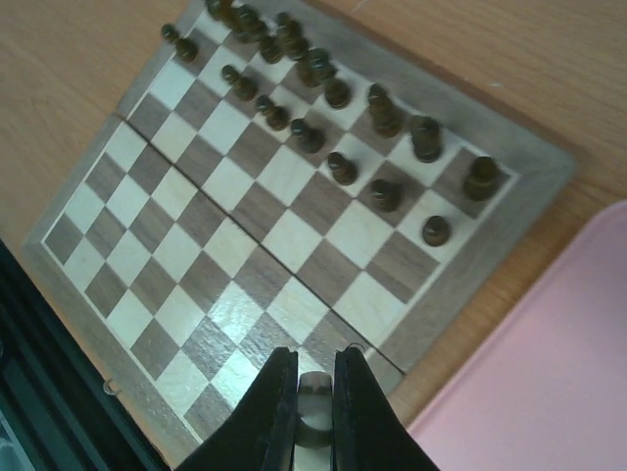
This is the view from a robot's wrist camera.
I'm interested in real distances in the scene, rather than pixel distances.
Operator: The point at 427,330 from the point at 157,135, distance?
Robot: Roughly 23.0 centimetres
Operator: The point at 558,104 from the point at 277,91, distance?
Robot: Roughly 17.2 centimetres
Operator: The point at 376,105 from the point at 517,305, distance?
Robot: Roughly 13.0 centimetres
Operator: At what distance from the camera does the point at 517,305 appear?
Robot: Roughly 20.4 centimetres
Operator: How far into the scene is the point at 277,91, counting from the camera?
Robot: Roughly 25.6 centimetres
